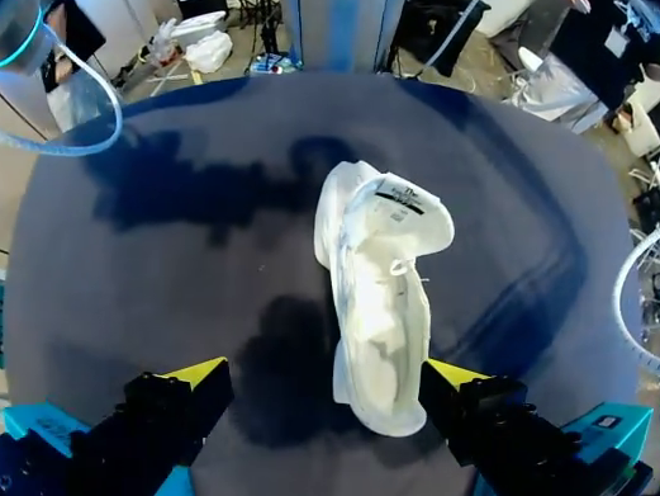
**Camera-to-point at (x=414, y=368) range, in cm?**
21.4 cm

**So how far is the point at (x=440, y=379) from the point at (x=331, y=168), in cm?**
31.6 cm

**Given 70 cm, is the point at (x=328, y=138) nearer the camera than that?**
Yes

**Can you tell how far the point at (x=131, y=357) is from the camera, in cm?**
27.3 cm

